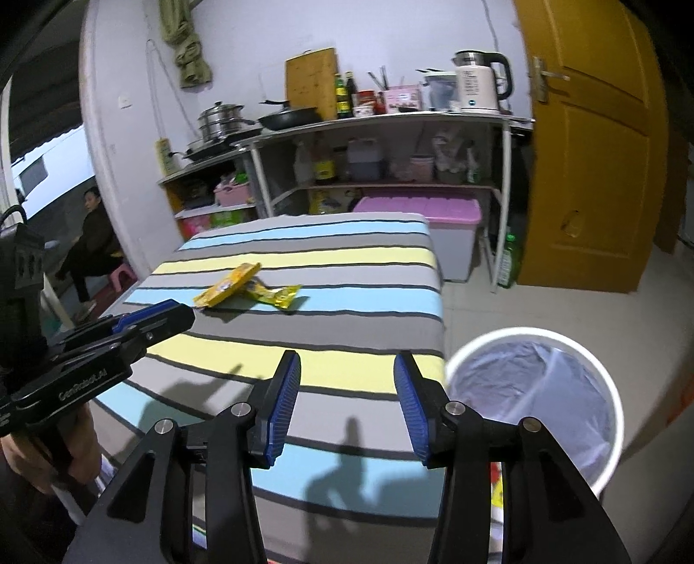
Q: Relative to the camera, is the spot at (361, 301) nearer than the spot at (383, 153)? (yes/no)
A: yes
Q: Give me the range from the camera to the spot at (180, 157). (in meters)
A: roughly 1.251 m
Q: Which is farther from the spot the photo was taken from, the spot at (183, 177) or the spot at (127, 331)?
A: the spot at (183, 177)
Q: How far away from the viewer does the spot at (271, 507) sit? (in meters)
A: roughly 0.140 m
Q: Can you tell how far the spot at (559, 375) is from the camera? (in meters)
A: roughly 0.257 m
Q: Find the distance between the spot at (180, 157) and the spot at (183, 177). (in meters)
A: roughly 0.142 m
